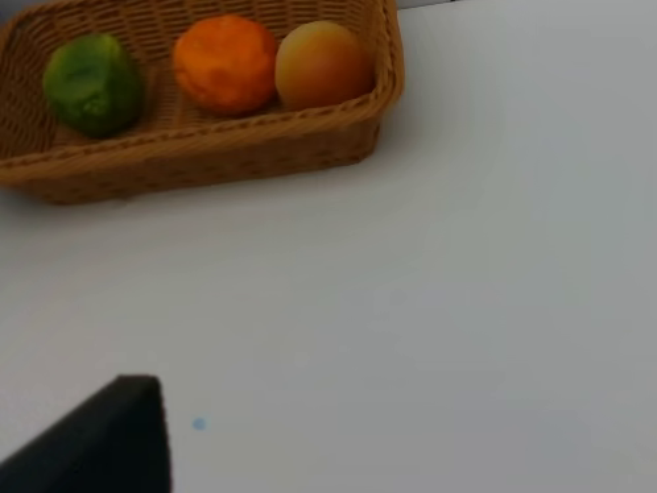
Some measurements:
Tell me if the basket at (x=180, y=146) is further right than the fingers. No.
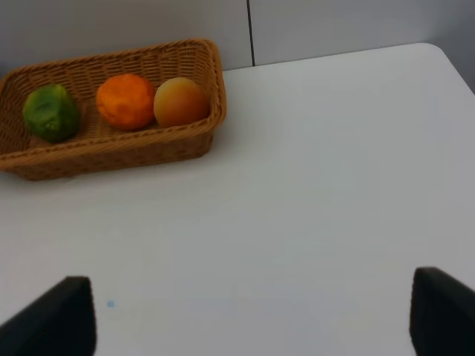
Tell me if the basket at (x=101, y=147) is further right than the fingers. No.
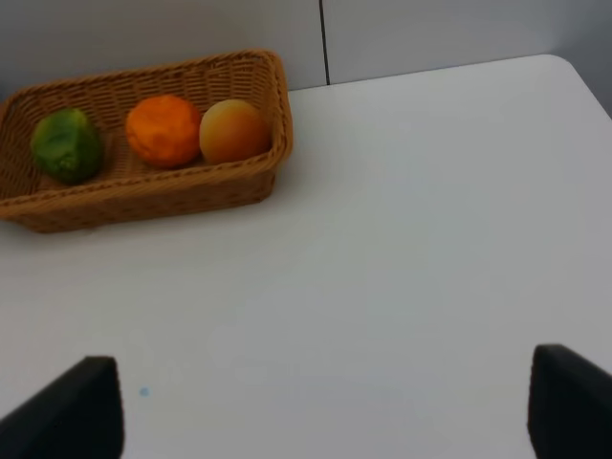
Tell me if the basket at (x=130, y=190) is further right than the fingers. No.
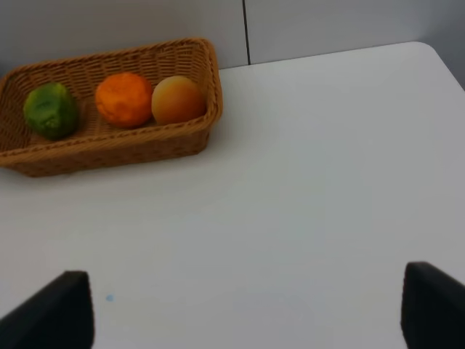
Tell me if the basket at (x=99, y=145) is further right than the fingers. No.
